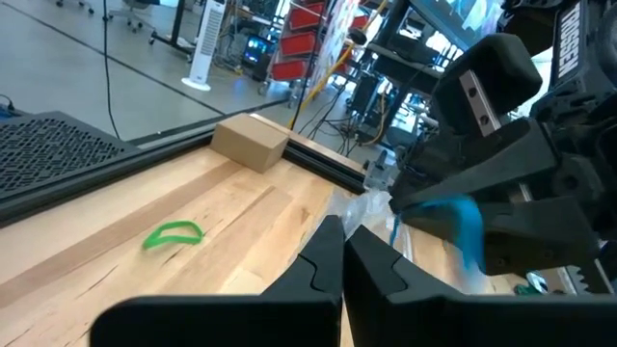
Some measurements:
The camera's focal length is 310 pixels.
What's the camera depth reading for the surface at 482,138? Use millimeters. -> 177 mm
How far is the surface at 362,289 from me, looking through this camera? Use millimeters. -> 73 mm
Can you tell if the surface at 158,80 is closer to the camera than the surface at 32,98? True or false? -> false
